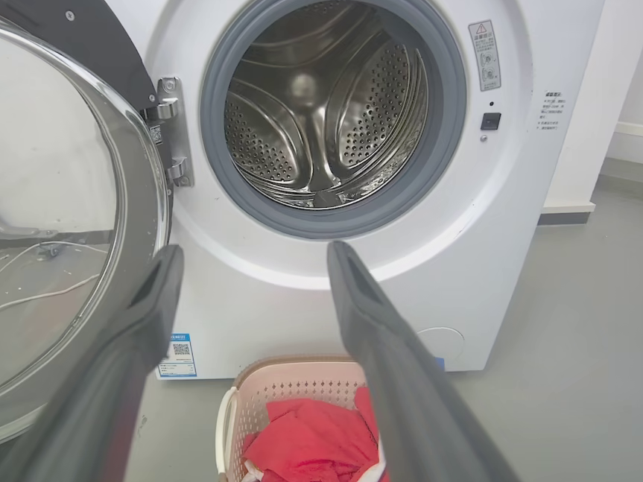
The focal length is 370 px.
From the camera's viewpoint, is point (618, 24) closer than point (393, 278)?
No

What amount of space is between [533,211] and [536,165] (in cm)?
7.0

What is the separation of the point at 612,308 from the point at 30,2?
1187mm

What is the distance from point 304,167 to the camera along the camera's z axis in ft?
2.810

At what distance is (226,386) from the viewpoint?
26.51 inches

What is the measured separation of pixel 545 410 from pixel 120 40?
0.838 m

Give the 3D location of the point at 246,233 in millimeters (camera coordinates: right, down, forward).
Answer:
(-112, -11, 532)

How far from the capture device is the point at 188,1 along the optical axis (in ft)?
1.257

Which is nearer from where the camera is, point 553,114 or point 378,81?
point 553,114

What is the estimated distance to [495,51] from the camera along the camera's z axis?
0.451 m

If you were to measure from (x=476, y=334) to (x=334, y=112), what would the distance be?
531 millimetres

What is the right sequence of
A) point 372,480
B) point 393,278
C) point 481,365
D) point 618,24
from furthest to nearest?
1. point 618,24
2. point 481,365
3. point 393,278
4. point 372,480

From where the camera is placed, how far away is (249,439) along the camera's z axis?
517mm

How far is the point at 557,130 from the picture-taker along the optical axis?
0.491 meters

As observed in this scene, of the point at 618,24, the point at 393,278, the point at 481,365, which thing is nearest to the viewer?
the point at 393,278

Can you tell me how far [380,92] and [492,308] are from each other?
1.609 ft

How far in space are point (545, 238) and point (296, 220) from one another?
0.984 metres

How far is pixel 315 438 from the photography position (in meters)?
0.490

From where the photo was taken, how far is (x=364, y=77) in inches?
31.19

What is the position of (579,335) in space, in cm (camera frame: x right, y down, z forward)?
(55.1, 20.3, 85.3)

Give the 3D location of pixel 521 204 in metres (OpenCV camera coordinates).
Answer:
(0.274, -0.051, 0.540)

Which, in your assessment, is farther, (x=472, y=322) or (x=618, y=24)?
(x=618, y=24)

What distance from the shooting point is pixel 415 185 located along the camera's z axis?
0.530m
